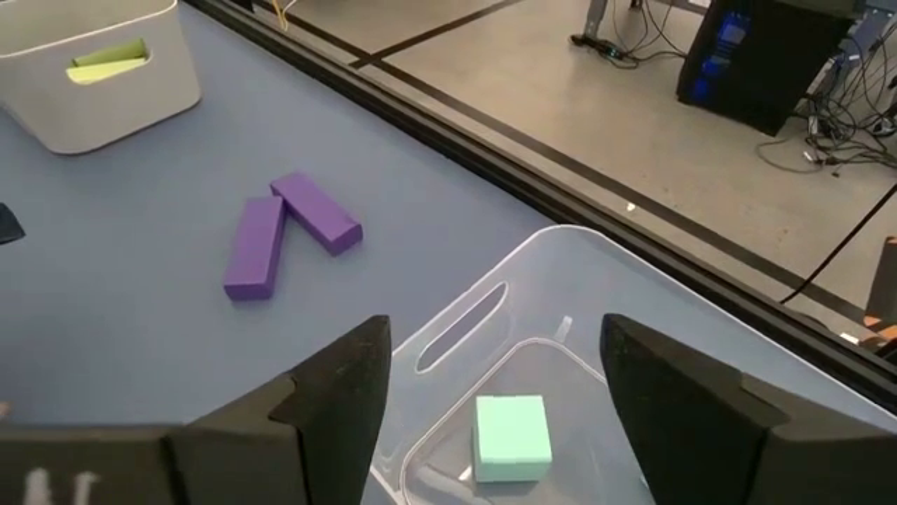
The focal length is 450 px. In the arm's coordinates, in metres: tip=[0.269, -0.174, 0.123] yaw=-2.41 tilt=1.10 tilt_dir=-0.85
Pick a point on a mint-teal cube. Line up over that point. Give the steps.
Mint-teal cube: pixel (508, 434)
Going straight down, the gripper lands at: (466, 487)
Error right in the picture ≈ 0.016 m
Error up in the picture ≈ 0.012 m
Picture right, in the arm's axes = (cos(yaw), sin(yaw)) = (cos(-2.41), sin(-2.41)) = (-0.744, -0.668)
Picture up, in the arm's axes = (-sin(yaw), cos(yaw)) = (0.668, -0.744)
Move = error right · picture right + error up · picture up = 0.016 · (-0.744, -0.668) + 0.012 · (0.668, -0.744) = (-0.004, -0.020) m
Target = tip + move = (0.269, -0.174) + (-0.004, -0.020) = (0.265, -0.194) m
Distance to move = √((-0.004)² + (-0.020)²) = 0.02040 m
Already lined up (within 0.02 m)? 0.02040 ≥ 0.02, so no
